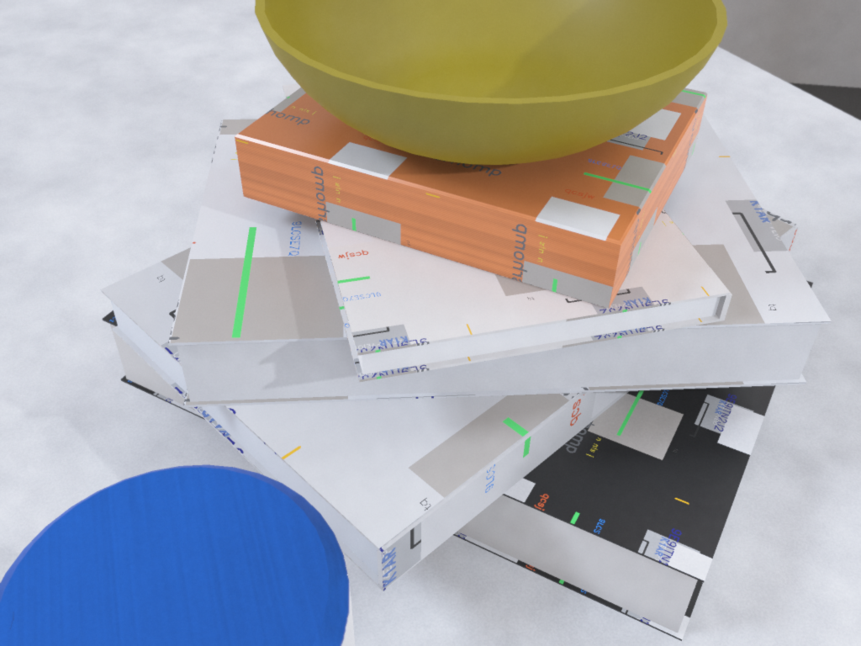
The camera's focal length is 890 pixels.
Estimate the camera's range to point [591, 289].
Answer:
It's roughly 26.8 cm from the lens.
Estimate the camera's range to the bowl @ [493, 67].
Answer:
It's roughly 32.9 cm from the lens.
Estimate the camera's range to point [641, 228].
Answer:
It's roughly 28.0 cm from the lens.
Estimate the camera's range to point [483, 175].
Answer:
It's roughly 28.0 cm from the lens.
Estimate the camera's range to point [656, 405].
Answer:
It's roughly 32.5 cm from the lens.
Estimate the camera's range to point [572, 230].
Answer:
It's roughly 25.9 cm from the lens.
Point [623, 415]: how much farther than point [171, 619]?
Answer:
14.5 cm farther.
